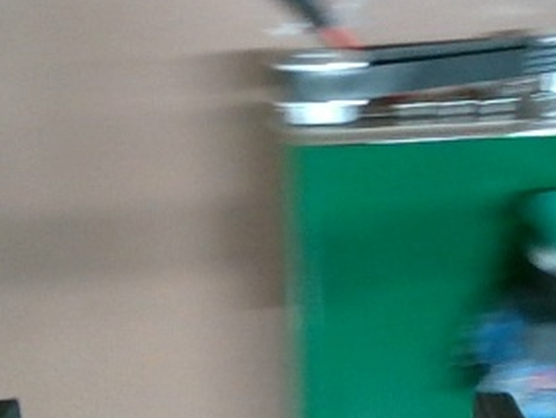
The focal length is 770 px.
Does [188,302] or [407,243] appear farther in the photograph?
[188,302]

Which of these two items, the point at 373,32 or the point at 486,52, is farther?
the point at 373,32

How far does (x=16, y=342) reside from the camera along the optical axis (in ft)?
1.131

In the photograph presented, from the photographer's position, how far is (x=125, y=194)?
0.323 m

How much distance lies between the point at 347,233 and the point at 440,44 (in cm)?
8.6

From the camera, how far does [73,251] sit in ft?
1.084

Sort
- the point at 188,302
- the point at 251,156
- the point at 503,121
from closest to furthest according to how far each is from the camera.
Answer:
1. the point at 503,121
2. the point at 251,156
3. the point at 188,302

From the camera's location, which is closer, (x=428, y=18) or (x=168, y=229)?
(x=428, y=18)

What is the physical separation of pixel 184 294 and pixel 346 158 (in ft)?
0.404

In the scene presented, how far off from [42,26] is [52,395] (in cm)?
16.7

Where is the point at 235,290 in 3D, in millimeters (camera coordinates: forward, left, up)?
(347, 19, -36)

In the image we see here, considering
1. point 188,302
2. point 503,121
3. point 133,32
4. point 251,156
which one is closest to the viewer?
point 503,121

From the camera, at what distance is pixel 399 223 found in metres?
0.266

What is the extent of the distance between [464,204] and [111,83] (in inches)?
5.70

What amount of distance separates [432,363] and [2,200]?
0.183m

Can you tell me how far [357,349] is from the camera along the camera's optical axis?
0.285 meters

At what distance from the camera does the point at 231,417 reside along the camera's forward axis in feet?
1.225

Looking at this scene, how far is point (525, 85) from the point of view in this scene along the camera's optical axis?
0.902 feet

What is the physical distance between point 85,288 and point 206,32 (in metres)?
0.124

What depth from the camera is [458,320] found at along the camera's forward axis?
28.3 centimetres

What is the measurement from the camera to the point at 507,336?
27.7 cm

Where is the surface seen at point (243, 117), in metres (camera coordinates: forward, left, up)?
(0.315, 0.014, 0.038)

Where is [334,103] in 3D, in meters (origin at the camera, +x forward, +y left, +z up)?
(0.248, -0.019, 0.035)
